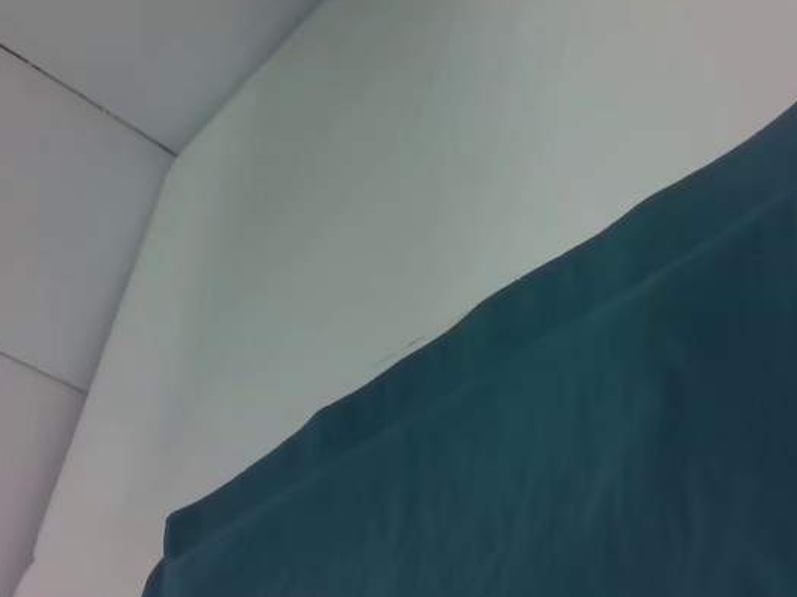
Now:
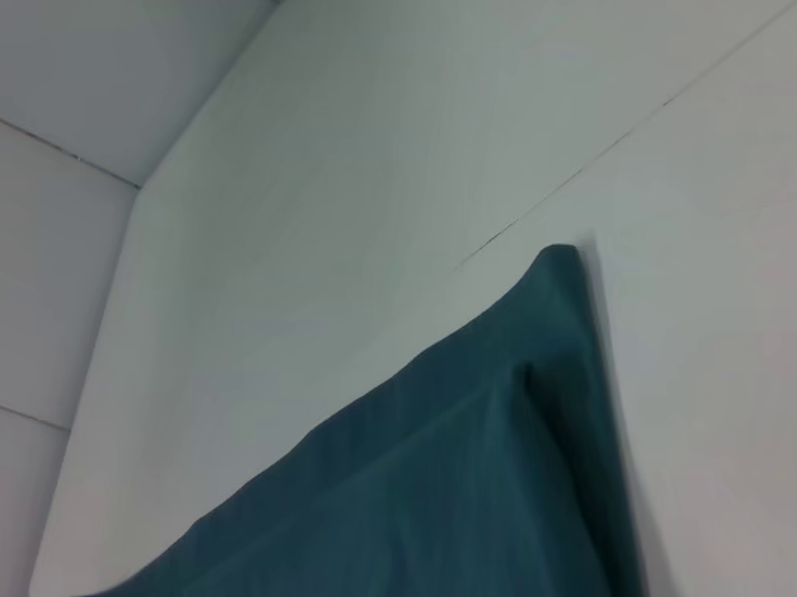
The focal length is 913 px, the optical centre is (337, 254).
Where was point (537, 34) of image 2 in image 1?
[625, 52]
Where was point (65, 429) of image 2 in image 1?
[82, 391]
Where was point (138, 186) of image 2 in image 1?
[174, 153]
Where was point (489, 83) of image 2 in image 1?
[567, 97]
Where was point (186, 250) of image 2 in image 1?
[222, 225]
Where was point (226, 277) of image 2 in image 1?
[262, 259]
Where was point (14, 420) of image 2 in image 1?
[31, 376]
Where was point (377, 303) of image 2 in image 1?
[427, 309]
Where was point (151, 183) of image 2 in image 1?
[188, 152]
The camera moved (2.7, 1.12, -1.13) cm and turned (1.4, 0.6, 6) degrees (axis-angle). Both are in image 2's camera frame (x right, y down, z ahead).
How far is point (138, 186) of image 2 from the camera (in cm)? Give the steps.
In image 1: (174, 153)
Lens distortion: small
With the camera's turn undone = (174, 153) rotated by (-1.4, -0.6, -6) degrees = (156, 193)
Shift in x = 156 - 138 = 18 px
Pixels from centre = 156 - 337 = -181 px
Depth = (focal length · move right - pixels from centre · move ahead) / shift = (913 · 2.7 - (-181) · (-1.13)) / 18 = (2465.1 - 204.53) / 18 = 2260.57 / 18 = 125.6 cm
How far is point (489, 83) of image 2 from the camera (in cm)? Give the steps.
In image 1: (567, 97)
Lens distortion: small
With the camera's turn undone = (567, 97) rotated by (-1.4, -0.6, -6) degrees = (540, 98)
Shift in x = 540 - 489 = 51 px
Pixels from centre = 540 - 337 = 203 px
Depth = (focal length · move right - pixels from centre · move ahead) / shift = (913 · 2.7 - 203 · (-1.13)) / 51 = (2465.1 - (-229.39)) / 51 = 2694.49 / 51 = 52.8 cm
